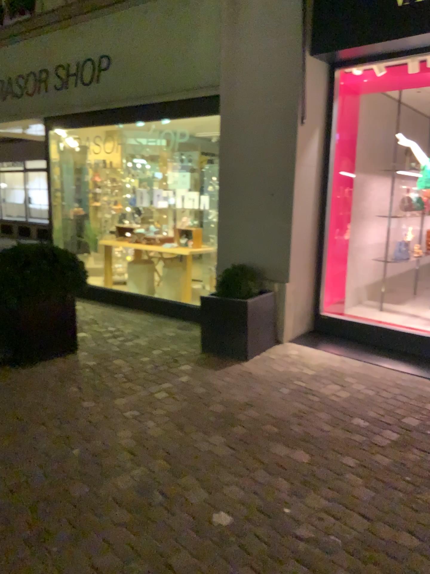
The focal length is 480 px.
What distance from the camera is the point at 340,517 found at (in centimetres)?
209

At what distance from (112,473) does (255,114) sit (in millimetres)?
3298

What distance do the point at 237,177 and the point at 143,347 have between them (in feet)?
6.06

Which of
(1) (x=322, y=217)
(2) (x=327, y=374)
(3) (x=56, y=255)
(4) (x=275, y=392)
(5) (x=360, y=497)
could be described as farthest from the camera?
(1) (x=322, y=217)

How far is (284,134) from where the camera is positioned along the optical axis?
4250mm

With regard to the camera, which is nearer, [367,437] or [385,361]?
[367,437]

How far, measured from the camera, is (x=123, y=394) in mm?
3340

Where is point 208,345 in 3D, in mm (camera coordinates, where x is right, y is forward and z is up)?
(-50, 4148, -557)

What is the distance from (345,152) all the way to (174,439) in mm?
3409

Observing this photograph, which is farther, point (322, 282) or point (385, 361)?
point (322, 282)

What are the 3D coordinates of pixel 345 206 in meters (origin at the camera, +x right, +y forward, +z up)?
(1.34, 4.92, 0.76)

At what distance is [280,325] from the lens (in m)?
4.48

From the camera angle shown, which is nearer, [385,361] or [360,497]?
[360,497]

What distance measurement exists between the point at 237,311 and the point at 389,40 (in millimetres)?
2437

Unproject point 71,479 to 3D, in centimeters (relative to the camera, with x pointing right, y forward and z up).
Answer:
(-70, 235, -97)

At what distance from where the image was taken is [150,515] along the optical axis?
2094mm

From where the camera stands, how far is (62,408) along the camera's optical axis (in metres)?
3.12

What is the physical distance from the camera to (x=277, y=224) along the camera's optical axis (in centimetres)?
443

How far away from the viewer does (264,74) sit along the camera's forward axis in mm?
4289

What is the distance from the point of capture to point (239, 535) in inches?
77.8

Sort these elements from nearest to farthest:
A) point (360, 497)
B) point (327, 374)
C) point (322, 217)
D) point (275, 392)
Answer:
1. point (360, 497)
2. point (275, 392)
3. point (327, 374)
4. point (322, 217)

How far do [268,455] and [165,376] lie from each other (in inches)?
51.4

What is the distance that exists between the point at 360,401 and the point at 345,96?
300cm
